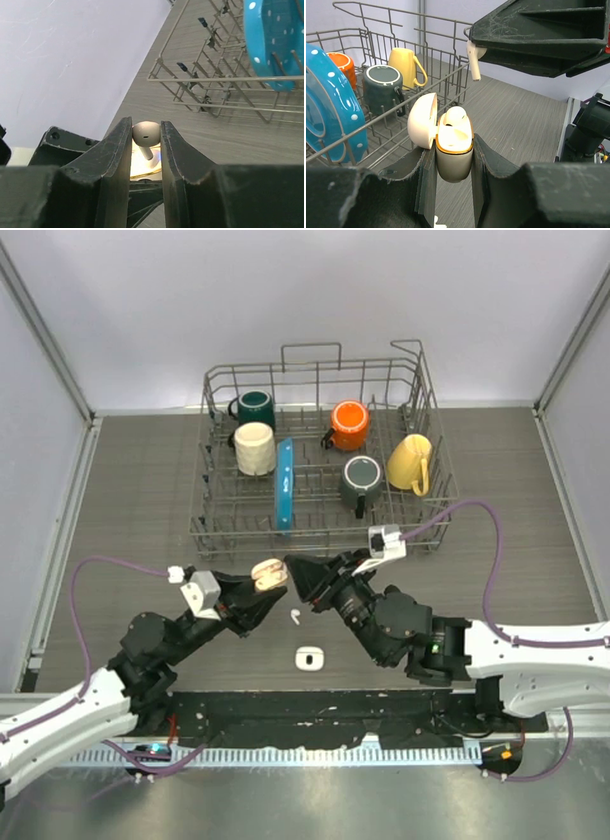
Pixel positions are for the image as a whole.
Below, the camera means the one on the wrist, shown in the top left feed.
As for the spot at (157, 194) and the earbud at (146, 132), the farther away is the spot at (157, 194).
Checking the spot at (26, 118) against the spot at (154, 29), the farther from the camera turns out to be the spot at (154, 29).
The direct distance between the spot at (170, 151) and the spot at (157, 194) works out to 11.2 cm.
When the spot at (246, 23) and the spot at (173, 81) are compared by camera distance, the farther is the spot at (173, 81).
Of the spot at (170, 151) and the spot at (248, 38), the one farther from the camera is the spot at (248, 38).
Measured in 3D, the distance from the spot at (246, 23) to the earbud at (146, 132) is 18.6 cm.
